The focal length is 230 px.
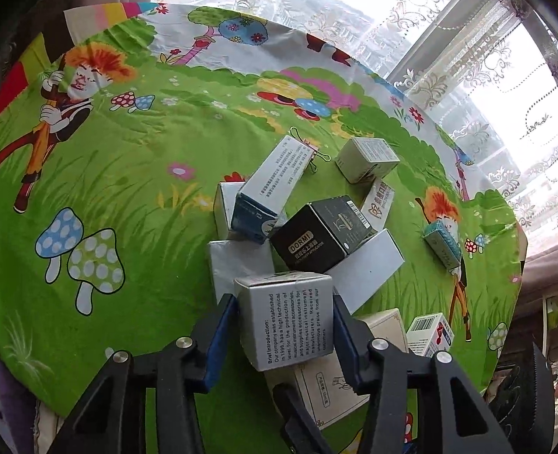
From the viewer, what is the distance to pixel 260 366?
0.284ft

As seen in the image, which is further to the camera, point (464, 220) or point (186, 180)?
point (464, 220)

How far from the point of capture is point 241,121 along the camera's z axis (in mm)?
238

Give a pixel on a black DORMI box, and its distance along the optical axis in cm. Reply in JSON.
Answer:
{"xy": [314, 238], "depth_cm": 12.9}

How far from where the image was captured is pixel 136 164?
174mm

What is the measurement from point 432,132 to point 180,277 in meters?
0.540

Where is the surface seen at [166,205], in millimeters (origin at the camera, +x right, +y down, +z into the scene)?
(-91, -18, 169)

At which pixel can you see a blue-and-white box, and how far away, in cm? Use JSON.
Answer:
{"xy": [274, 183], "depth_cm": 12.6}

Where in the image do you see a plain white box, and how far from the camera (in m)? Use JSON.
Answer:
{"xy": [365, 268], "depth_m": 0.157}

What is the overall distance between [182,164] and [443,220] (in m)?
0.388

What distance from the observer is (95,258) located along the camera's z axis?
0.424 feet

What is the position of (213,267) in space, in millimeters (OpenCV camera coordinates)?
(-39, 24, 130)

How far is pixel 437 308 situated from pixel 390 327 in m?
0.160

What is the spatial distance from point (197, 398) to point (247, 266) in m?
0.102

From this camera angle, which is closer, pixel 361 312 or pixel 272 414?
pixel 272 414

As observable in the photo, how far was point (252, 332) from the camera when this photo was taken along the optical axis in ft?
0.294

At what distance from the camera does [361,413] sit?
144 mm

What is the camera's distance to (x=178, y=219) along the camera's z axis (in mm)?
168

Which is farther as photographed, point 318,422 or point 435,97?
point 435,97

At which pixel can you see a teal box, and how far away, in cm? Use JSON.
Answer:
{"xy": [443, 246], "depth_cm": 25.0}

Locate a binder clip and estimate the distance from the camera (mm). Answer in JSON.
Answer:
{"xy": [311, 151], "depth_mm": 155}

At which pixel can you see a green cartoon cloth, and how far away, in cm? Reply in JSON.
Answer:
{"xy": [137, 176], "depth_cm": 17.0}

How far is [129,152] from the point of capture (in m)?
0.176
